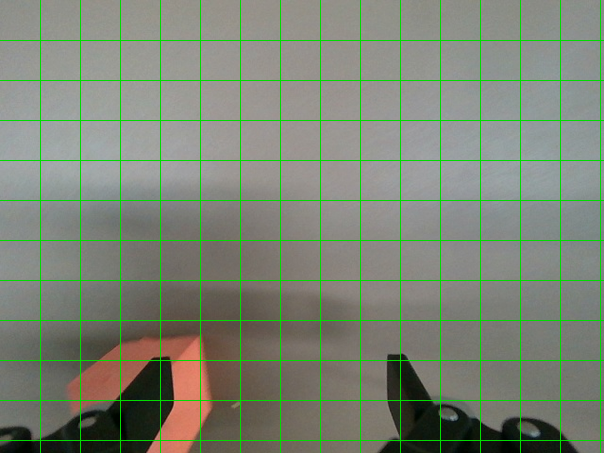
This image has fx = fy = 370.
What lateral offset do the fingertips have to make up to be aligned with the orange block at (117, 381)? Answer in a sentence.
The lateral shift required before the jaws line up with the orange block at (117, 381) is 10.2 cm left.

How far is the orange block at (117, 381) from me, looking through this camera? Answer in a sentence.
The orange block at (117, 381) lies at roughly 22.0 cm from the camera.

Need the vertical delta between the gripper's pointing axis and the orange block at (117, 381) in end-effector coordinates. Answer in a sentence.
In the end effector frame, the vertical misalignment between the approach axis and the orange block at (117, 381) is 4.0 cm down.

